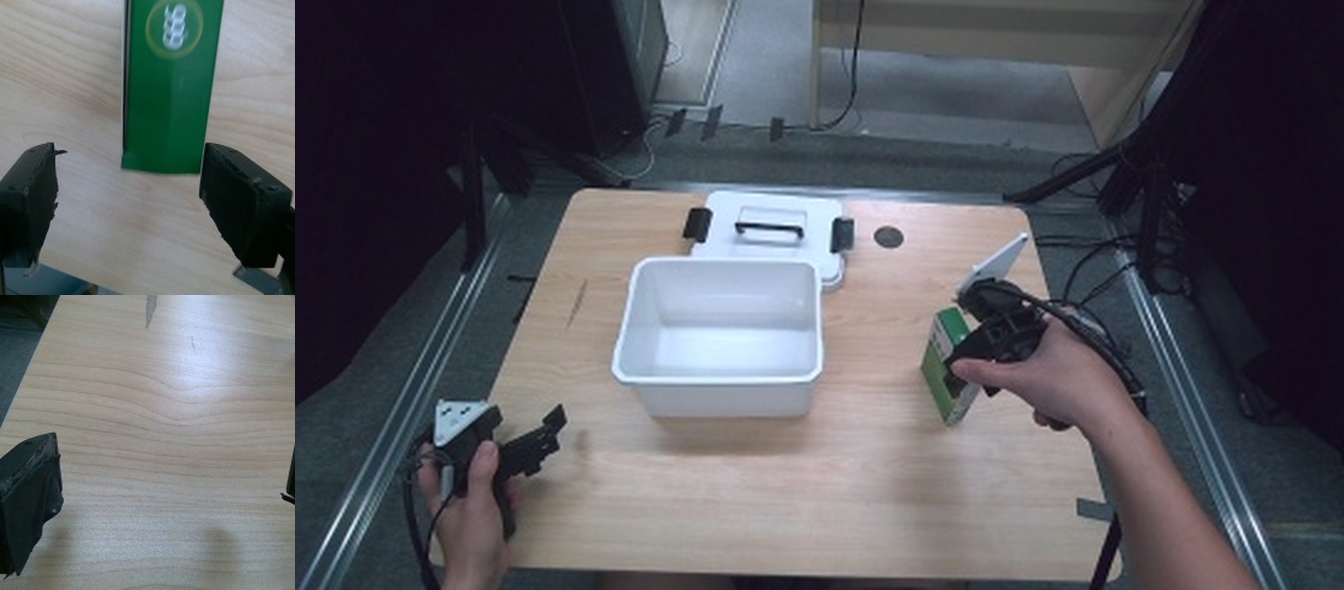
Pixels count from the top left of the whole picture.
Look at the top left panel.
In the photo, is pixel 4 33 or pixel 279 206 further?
pixel 4 33

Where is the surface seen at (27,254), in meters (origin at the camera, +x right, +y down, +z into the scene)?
(-0.033, 0.029, 0.069)

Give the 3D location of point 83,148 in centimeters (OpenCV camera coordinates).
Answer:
(-5.8, 0.1, 23.5)

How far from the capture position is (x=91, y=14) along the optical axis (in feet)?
0.67

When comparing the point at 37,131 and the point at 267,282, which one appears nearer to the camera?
the point at 37,131

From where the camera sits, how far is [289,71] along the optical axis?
22.7 centimetres

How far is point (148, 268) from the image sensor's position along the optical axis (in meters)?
0.27

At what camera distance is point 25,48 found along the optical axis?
0.682 ft

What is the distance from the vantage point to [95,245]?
0.865 ft

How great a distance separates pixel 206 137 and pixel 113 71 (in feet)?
0.32

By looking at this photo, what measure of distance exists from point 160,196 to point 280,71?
14.1 cm

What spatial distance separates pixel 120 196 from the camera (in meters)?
0.25

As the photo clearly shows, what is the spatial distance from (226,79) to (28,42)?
16.3cm

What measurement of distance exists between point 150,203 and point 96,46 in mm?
147

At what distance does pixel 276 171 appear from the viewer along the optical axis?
0.821 ft

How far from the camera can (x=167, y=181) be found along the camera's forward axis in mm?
248

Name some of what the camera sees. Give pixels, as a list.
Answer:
- box (170,86)
